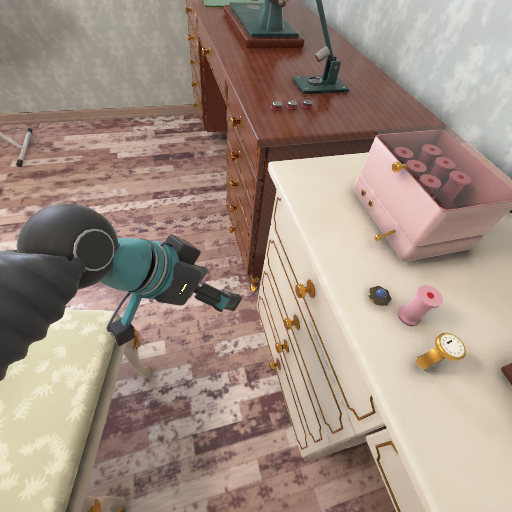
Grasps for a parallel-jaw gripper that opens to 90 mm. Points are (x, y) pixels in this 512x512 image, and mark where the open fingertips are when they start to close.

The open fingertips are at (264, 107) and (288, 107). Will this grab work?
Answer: No

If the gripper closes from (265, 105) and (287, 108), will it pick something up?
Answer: Yes

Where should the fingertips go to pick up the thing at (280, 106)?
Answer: [[267, 106], [285, 108]]

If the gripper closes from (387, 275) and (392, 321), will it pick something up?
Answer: No

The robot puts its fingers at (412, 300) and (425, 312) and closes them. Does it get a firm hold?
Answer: No

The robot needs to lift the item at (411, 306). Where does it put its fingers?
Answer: [[402, 292], [435, 320]]

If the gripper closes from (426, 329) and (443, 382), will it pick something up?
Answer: Yes

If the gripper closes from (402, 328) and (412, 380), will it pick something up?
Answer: No

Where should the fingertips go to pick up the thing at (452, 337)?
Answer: [[427, 334], [442, 376]]

